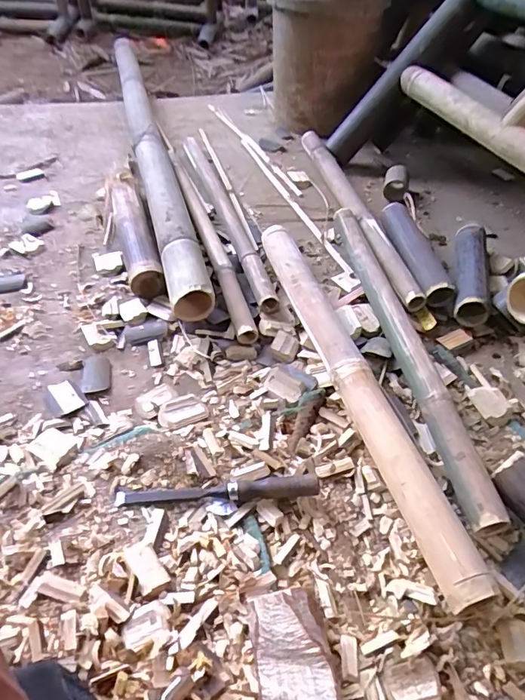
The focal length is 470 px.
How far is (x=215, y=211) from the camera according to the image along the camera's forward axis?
0.976 metres

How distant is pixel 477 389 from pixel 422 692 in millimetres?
405

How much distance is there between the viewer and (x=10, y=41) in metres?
2.024

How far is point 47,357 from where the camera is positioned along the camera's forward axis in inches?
28.42

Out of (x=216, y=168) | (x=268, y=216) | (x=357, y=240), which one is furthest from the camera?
(x=216, y=168)

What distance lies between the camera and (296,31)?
1.073m

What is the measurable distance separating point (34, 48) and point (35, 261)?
1.693m

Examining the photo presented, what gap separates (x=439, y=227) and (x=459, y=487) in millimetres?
622

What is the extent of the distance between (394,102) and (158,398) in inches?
34.28

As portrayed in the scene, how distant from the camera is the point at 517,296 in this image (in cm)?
54.2

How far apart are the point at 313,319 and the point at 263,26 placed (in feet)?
7.347

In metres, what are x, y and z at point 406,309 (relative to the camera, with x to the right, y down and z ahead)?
(0.242, -0.067, 0.791)

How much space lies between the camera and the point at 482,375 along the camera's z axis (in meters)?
0.729

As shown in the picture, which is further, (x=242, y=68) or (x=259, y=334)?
(x=242, y=68)

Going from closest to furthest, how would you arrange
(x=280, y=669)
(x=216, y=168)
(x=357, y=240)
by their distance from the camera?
(x=280, y=669), (x=357, y=240), (x=216, y=168)

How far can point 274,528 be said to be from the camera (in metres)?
0.558

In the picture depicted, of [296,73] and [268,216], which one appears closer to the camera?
[268,216]

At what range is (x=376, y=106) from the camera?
1062 millimetres

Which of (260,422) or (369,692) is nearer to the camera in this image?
(369,692)

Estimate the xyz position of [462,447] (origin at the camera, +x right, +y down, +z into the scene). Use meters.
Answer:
(0.245, 0.120, 0.581)

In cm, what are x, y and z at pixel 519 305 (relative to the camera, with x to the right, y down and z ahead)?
(29.5, -5.2, 54.3)

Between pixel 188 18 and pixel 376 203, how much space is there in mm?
1710

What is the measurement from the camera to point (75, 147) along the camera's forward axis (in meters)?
1.215
